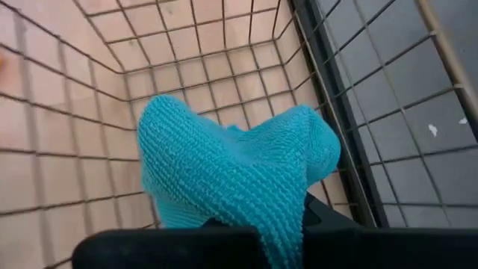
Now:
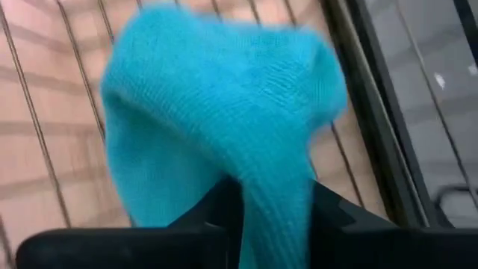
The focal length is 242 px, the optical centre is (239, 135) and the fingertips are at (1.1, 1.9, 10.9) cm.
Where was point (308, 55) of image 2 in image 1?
[301, 124]
